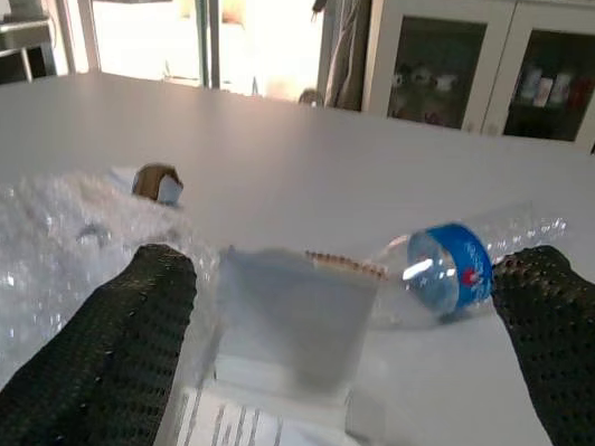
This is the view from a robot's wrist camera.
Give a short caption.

Gripper over a cluttered white table

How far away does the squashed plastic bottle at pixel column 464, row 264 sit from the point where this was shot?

around 0.234 meters

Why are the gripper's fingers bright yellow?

They aren't yellow; the gripper's fingers are black and textured.

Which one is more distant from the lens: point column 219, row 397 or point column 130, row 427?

point column 219, row 397

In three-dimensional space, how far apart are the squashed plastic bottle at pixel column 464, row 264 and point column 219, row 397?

around 0.145 meters

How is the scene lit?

Bright backlight from behind the table

